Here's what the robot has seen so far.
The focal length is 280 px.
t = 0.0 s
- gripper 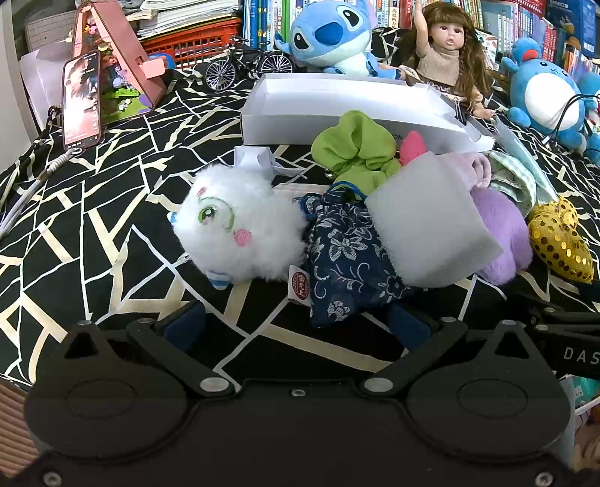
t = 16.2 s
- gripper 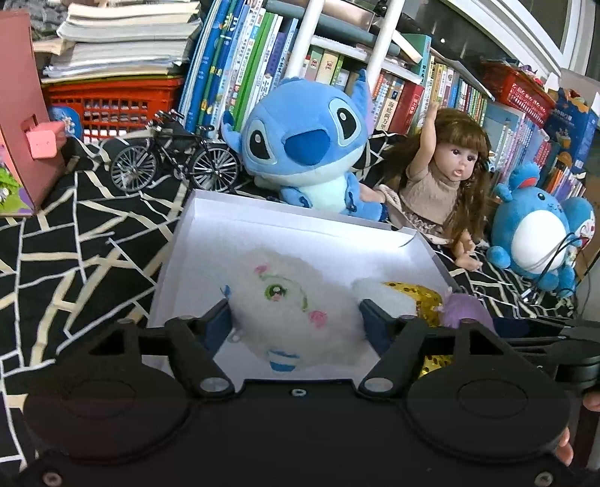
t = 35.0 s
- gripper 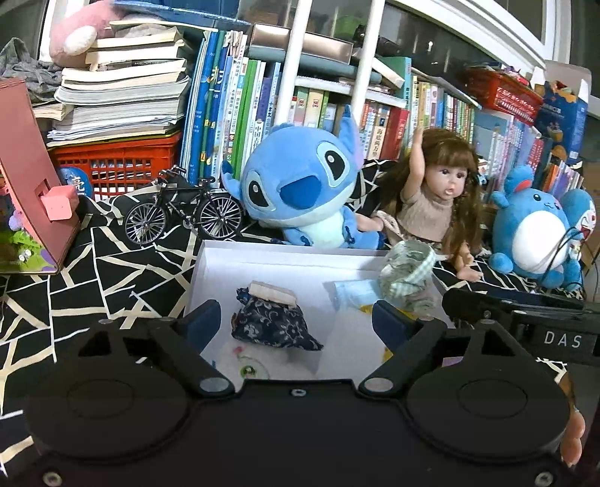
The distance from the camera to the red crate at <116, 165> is 0.33 m.
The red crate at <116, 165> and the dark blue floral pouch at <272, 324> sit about 0.32 m from each other.
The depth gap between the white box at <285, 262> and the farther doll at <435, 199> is 0.06 m.
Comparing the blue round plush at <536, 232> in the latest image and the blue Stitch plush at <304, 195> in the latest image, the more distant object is the blue round plush.
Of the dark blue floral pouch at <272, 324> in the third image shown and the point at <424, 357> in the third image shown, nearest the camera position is the point at <424, 357> in the third image shown.
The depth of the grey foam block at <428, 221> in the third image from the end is 0.12 m.
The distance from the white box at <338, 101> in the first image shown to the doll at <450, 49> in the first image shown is 0.28 m.
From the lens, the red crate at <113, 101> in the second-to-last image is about 0.28 m away.
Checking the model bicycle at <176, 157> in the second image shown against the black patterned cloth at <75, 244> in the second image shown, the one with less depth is the black patterned cloth.
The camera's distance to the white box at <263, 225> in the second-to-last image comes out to 0.32 m.
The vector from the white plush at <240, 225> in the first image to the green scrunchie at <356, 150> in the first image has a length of 0.11 m.
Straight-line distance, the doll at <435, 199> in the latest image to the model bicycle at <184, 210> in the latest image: 0.38 m.
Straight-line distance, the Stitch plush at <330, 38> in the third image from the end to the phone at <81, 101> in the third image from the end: 0.41 m.
